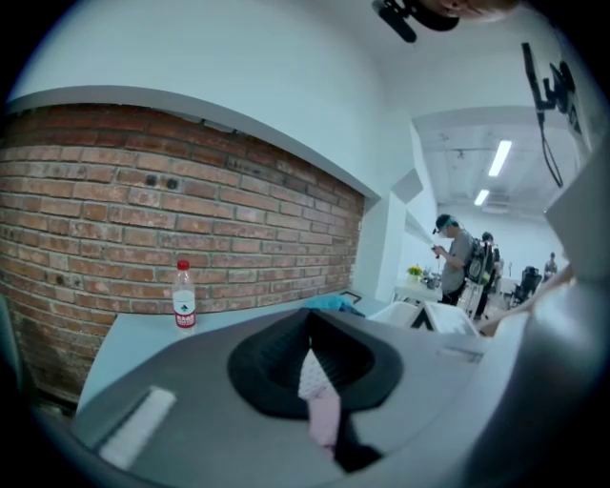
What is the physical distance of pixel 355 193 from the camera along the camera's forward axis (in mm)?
928

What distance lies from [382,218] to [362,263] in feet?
1.13

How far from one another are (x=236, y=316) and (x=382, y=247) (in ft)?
2.98

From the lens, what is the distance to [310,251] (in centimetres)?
73.3

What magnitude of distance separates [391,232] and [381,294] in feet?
1.51

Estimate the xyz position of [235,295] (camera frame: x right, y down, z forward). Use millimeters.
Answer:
(-281, 227, 512)

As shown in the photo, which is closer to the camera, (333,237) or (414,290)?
(333,237)

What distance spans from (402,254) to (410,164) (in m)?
1.44

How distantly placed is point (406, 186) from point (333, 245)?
70.4 centimetres

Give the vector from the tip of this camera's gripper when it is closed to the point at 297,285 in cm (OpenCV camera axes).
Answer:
(-5.5, 18.4, 59.6)

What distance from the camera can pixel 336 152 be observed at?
0.58m

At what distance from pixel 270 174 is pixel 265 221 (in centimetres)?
19.3

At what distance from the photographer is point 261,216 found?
55.1 centimetres

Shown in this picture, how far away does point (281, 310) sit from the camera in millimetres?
595

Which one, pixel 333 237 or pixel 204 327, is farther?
pixel 333 237

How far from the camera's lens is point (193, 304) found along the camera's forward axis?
0.32m

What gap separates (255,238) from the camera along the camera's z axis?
21.48 inches

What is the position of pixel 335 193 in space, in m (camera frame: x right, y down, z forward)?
(0.162, -0.259, 0.804)

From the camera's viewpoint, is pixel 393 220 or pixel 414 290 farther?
pixel 414 290

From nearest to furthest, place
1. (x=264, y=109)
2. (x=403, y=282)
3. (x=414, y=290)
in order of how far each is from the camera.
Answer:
(x=264, y=109), (x=414, y=290), (x=403, y=282)

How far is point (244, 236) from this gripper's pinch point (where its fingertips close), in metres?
0.48

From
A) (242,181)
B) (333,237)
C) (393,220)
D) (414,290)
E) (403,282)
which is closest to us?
(242,181)

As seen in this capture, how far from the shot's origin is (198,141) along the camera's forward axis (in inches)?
14.26

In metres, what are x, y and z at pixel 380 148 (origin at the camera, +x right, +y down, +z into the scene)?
(0.527, -0.649, 0.864)

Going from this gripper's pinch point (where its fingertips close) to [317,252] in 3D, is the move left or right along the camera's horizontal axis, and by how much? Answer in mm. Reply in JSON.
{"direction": "right", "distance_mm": 50}

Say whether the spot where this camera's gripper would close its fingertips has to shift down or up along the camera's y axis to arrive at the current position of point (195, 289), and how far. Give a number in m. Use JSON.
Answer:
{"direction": "down", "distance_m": 0.125}

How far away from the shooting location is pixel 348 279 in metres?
0.99
